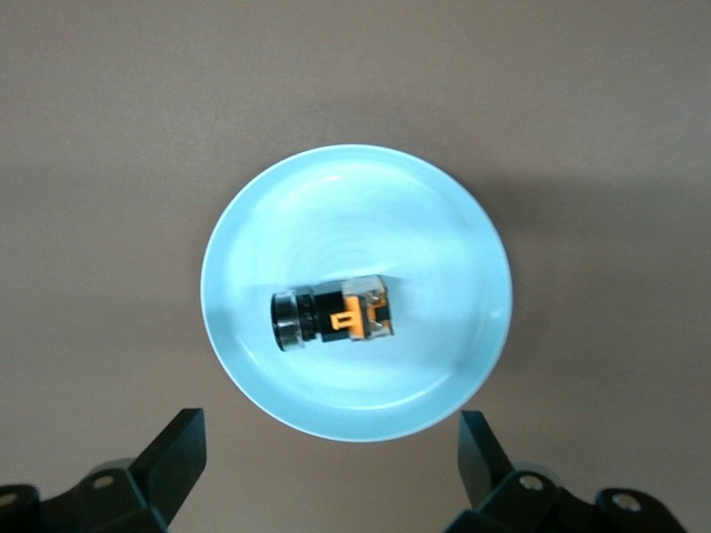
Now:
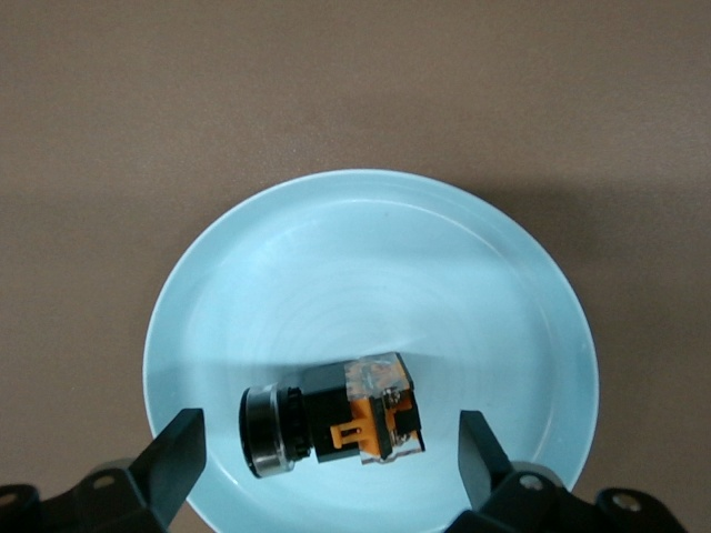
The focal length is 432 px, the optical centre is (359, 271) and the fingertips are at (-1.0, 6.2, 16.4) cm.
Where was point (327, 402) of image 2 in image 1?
[329, 299]
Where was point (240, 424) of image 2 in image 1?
[271, 314]
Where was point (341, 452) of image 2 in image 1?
[338, 333]
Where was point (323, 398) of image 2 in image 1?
[327, 297]
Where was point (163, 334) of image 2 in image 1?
[215, 258]
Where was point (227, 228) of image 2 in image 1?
[262, 183]
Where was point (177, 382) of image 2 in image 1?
[223, 292]
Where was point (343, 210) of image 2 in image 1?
[345, 173]
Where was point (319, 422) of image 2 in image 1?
[323, 312]
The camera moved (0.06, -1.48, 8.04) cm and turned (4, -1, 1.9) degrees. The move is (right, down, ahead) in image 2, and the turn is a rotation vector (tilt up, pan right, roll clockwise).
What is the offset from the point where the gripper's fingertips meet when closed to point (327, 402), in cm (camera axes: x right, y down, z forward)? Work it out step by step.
In image 1: (329, 299)
Lens distortion: small
Without the rotation = (329, 299) rotated by (-4, 1, -1.9) degrees = (338, 330)
Shift in y = 330 − 402 = -72 px
Pixels from centre = 330 − 271 = 59 px
Depth = (focal length × move down − pixels from centre × move ahead) / shift = (432 × (-1.48) − 59 × 8.04) / (-72) = (-639.36 − 474.36) / (-72) = -1113.72 / (-72) = 15.5 cm
Right of the camera = (x − centre x) × depth / focal length = (327 − 359) × 15.5 / 432 = -1.1 cm
Down from the camera = (y − centre y) × depth / focal length = (402 − 271) × 15.5 / 432 = 4.7 cm
Offset = (right, down, depth) − fingertips = (-1.1, 4.7, 15.5) − (-1.0, 6.2, 16.4) = (-0.1, -1.5, -0.9) cm
Would the fingertips close on that exact spot? maybe
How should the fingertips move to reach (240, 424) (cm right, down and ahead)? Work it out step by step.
In image 1: (271, 314)
Lens distortion: small
Without the rotation = (271, 314) rotated by (-4, 1, -1.9) degrees = (280, 347)
Shift in y = 347 − 424 = -77 px
Pixels from centre = 347 − 271 = 76 px
Depth = (focal length × move down − pixels from centre × move ahead) / shift = (432 × (-1.48) − 76 × 8.04) / (-77) = (-639.36 − 611.04) / (-77) = -1250.4 / (-77) = 16.2 cm
Right of the camera = (x − centre x) × depth / focal length = (240 − 359) × 16.2 / 432 = -4.5 cm
Down from the camera = (y − centre y) × depth / focal length = (424 − 271) × 16.2 / 432 = 5.7 cm
Offset = (right, down, depth) − fingertips = (-4.5, 5.7, 16.2) − (-1.0, 6.2, 16.4) = (-3.5, -0.5, -0.2) cm
Would the fingertips close on that exact spot? maybe
